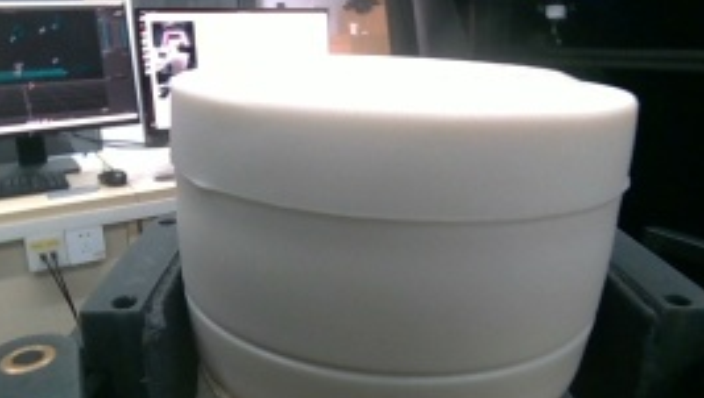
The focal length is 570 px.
The camera is separated from pixel x=243, y=177 by 0.060 m.
The real-world distance between pixel x=399, y=243 and pixel x=275, y=396 is approximately 0.025 m.
The camera is separated from pixel x=275, y=396 by 0.067 m.
Pixel x=399, y=243 lies at roughly 0.058 m from the camera.
The camera sees pixel x=325, y=372 at a depth of 0.063 m.
The distance from the camera to pixel x=613, y=9 is 1.287 m.
Pixel x=243, y=177 and pixel x=146, y=380 sit about 0.031 m from each other.
